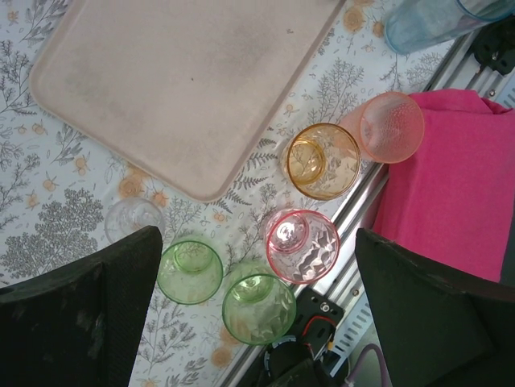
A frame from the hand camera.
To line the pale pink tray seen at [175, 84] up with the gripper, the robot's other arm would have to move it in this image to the right.
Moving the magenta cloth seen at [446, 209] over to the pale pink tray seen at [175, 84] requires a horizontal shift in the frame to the left.
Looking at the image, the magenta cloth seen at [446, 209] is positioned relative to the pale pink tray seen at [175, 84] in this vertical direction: down.
